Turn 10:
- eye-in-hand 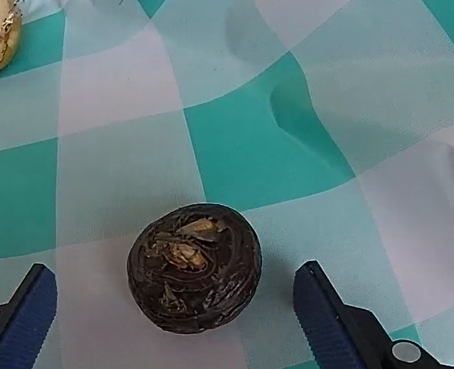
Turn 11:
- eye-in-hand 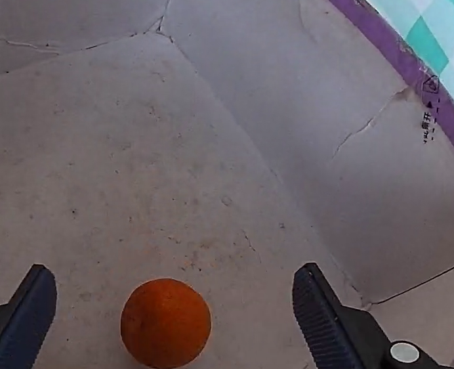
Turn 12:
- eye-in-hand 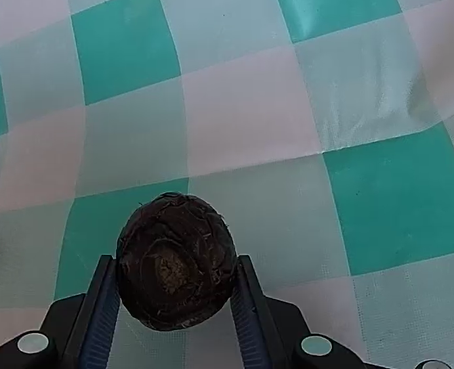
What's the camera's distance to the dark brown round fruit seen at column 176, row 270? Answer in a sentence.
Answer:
The depth of the dark brown round fruit seen at column 176, row 270 is 10.8 centimetres.
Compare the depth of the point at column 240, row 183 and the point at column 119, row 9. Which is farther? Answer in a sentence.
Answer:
Comparing the point at column 119, row 9 and the point at column 240, row 183, the more distant object is the point at column 119, row 9.
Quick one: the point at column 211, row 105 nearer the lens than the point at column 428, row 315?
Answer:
Nope.
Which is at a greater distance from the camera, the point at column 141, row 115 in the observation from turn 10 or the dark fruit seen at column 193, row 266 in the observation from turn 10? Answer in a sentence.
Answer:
Given the point at column 141, row 115 in the observation from turn 10 and the dark fruit seen at column 193, row 266 in the observation from turn 10, the farther one from the lens is the point at column 141, row 115 in the observation from turn 10.
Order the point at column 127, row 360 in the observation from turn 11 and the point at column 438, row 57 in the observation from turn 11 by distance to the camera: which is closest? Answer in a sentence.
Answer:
In the comparison between the point at column 127, row 360 in the observation from turn 11 and the point at column 438, row 57 in the observation from turn 11, the closer to the camera is the point at column 127, row 360 in the observation from turn 11.
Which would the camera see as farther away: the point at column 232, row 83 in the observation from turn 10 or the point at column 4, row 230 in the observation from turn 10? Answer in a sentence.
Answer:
Of the point at column 232, row 83 in the observation from turn 10 and the point at column 4, row 230 in the observation from turn 10, the one farther from the camera is the point at column 232, row 83 in the observation from turn 10.
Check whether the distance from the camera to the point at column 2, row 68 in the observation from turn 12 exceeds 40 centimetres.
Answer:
Nope.
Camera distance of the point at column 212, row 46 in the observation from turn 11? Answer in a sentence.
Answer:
By my estimate, the point at column 212, row 46 in the observation from turn 11 is 25.2 centimetres from the camera.
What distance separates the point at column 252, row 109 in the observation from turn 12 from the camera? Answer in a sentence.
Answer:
The estimated depth of the point at column 252, row 109 in the observation from turn 12 from the camera is 17.9 centimetres.
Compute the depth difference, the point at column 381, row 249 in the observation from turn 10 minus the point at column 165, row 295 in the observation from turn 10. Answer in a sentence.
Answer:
Behind the point at column 165, row 295 in the observation from turn 10, at a greater camera distance, sits the point at column 381, row 249 in the observation from turn 10, by 2.6 centimetres.
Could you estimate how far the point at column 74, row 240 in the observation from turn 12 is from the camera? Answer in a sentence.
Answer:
The z-distance from the camera to the point at column 74, row 240 in the observation from turn 12 is 16.4 centimetres.
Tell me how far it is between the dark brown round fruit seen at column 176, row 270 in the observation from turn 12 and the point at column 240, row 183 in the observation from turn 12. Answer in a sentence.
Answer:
The straight-line distance between the dark brown round fruit seen at column 176, row 270 in the observation from turn 12 and the point at column 240, row 183 in the observation from turn 12 is 6.4 centimetres.
